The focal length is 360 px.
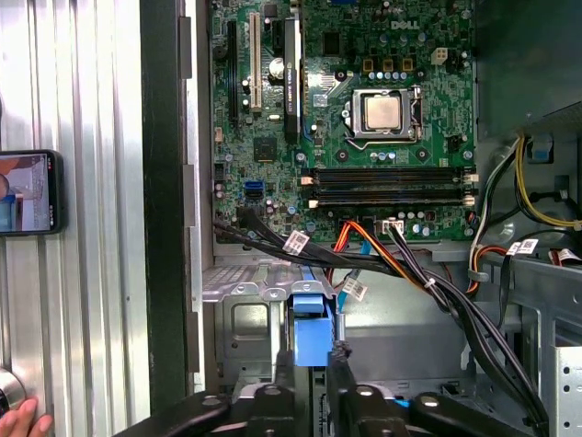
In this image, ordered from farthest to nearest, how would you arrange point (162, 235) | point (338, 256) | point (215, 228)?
point (215, 228), point (338, 256), point (162, 235)

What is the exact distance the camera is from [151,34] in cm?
17.9

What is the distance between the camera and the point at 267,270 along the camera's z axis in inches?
11.28

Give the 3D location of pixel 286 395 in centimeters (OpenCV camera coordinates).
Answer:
(-0.1, 5.3, 10.8)

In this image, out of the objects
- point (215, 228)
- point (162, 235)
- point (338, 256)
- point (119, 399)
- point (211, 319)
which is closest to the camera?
point (162, 235)

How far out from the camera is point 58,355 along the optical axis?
35.4 cm

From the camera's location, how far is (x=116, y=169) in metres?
0.35

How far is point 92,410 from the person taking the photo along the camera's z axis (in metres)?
0.36

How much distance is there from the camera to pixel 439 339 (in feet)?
1.18

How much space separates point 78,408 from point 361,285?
307mm

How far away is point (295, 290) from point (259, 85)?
0.676 feet

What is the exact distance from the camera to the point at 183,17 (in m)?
0.18

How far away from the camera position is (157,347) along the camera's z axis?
0.18 m

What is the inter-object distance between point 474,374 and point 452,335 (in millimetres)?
43

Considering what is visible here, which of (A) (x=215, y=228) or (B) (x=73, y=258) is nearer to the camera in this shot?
(A) (x=215, y=228)

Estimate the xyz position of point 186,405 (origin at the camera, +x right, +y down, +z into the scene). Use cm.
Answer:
(-3.0, 5.3, 10.2)

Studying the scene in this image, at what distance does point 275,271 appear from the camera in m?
0.28

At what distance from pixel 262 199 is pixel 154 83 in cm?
16.9

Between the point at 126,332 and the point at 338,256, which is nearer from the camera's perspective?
the point at 338,256

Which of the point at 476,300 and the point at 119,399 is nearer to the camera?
the point at 476,300

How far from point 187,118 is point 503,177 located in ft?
1.00

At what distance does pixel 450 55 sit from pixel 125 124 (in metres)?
0.32

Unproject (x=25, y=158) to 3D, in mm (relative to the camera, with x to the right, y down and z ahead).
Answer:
(-250, -56, 338)
